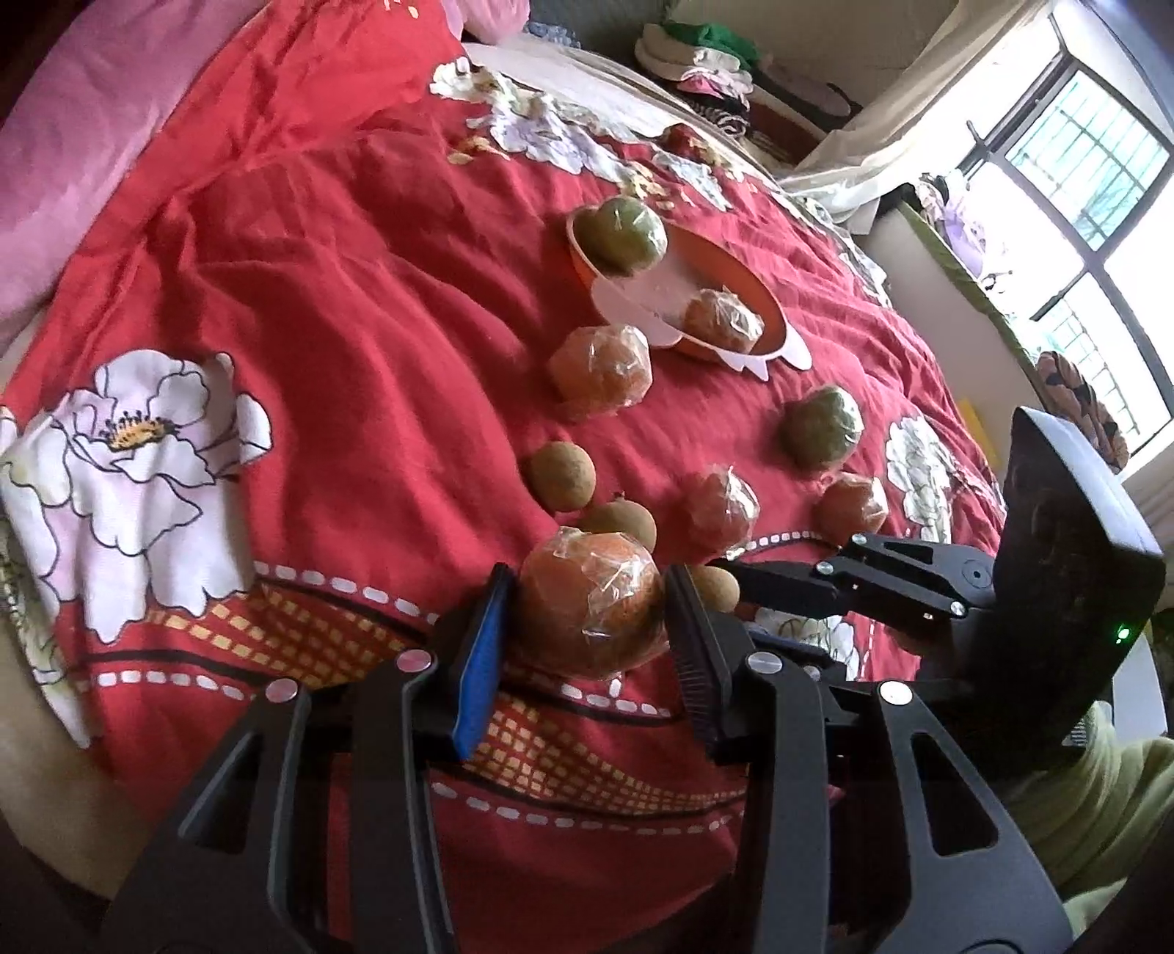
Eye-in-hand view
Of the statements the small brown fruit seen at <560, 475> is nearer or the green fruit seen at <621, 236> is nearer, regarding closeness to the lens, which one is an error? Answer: the green fruit is nearer
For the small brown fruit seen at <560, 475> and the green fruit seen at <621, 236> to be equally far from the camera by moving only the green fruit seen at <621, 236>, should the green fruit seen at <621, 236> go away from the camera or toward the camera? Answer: toward the camera
